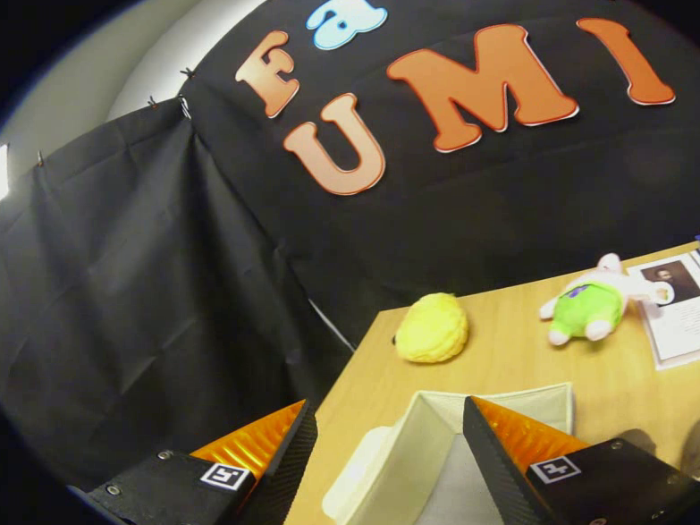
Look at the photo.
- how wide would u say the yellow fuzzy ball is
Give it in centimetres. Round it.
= 14
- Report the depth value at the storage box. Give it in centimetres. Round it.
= 30
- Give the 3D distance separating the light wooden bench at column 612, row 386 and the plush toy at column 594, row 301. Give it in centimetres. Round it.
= 16
